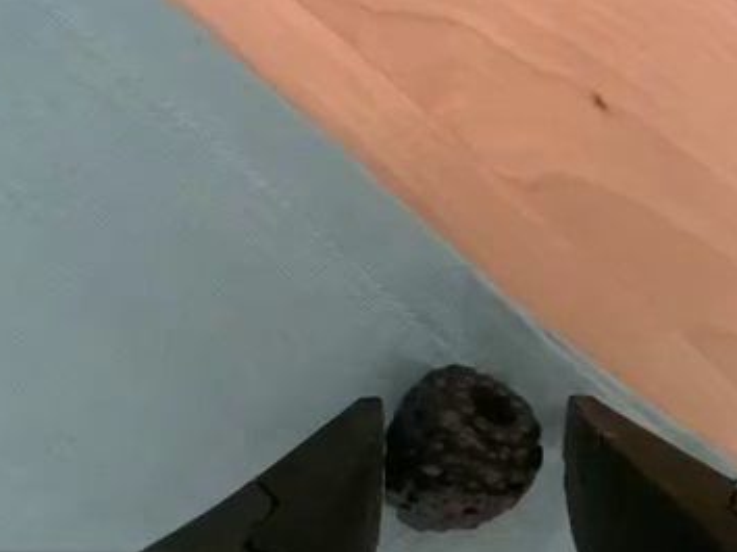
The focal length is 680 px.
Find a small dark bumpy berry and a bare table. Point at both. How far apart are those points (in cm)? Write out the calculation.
Small dark bumpy berry: pixel (461, 446), depth ~ 9.8 cm
Bare table: pixel (723, 178), depth ~ 11.2 cm
Offset across the image ~ 6.1 cm
Depth offset = 11.2 - 9.8 = 1.4 cm
Straight-line distance = sqrt(offset across the image**2 + depth offset**2) = sqrt(6.1**2 + 1.4**2) = 6.3 cm
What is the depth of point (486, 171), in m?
0.111
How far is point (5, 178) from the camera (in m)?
0.109
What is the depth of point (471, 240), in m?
0.111
